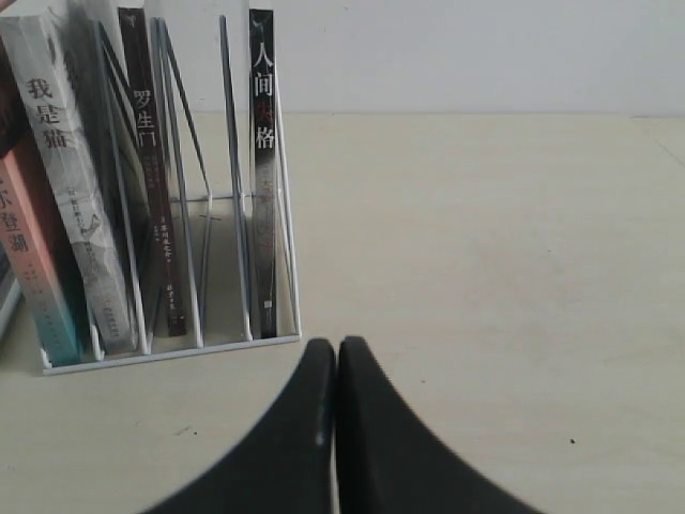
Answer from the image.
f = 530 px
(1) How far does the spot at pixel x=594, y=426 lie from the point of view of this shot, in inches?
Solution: 12.1 inches
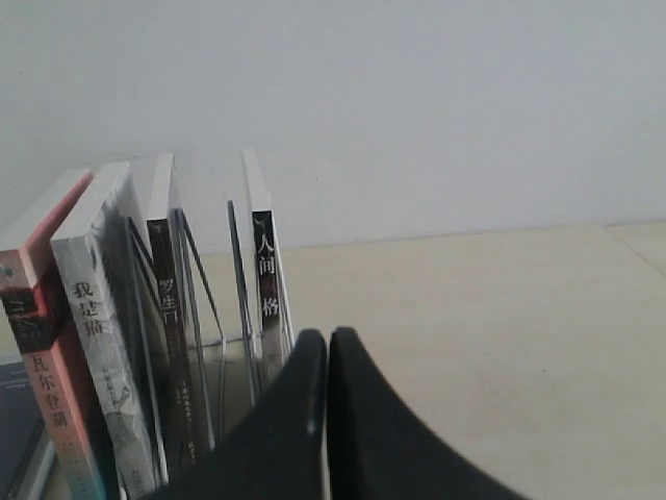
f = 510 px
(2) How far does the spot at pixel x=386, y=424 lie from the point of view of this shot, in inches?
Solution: 3.1 inches
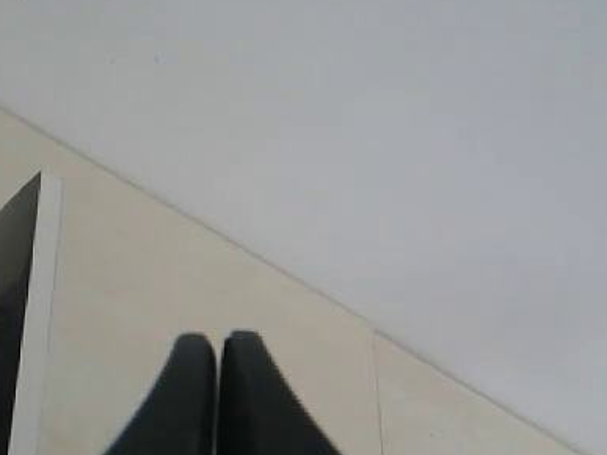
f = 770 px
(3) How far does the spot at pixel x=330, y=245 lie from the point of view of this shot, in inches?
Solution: 27.8 inches
